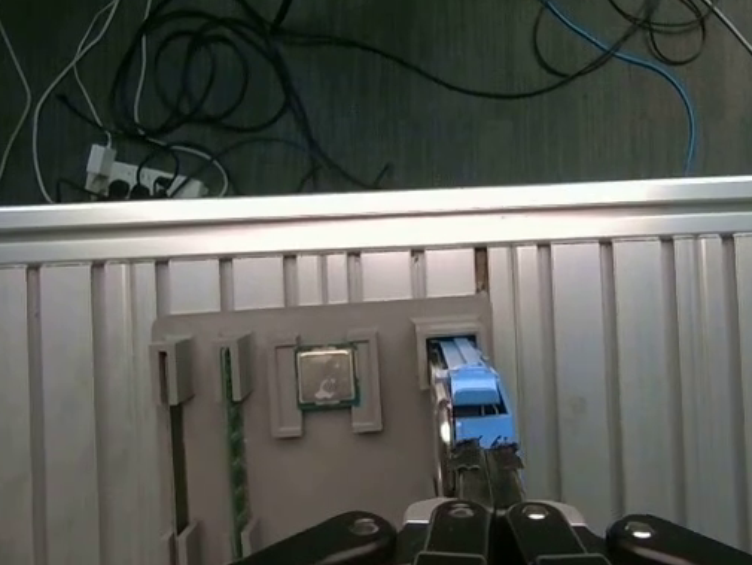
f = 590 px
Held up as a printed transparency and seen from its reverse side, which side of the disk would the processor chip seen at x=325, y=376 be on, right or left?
right

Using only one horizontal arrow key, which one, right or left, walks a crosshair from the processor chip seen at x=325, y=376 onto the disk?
right

